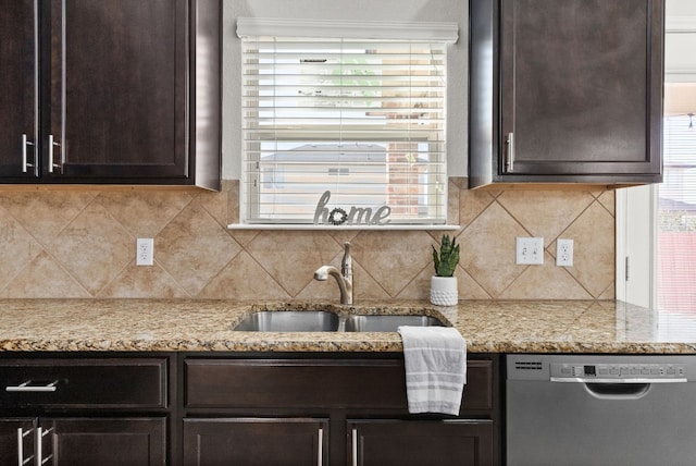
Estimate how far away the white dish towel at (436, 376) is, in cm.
130.7
